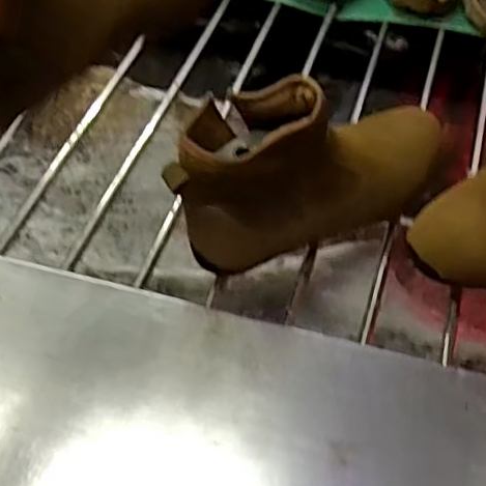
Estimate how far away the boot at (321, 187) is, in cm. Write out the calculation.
Endpoints: (184, 217), (443, 125)
Real span: about 24.0 cm
Span in pixels = sqrt((443 - 184)^2 + (217 - 125)^2) = 275 px
Focal length: about 610 px
Depth = focal length * real span / span in pixels = 610 * 24.0 / 275 = 53.2 cm
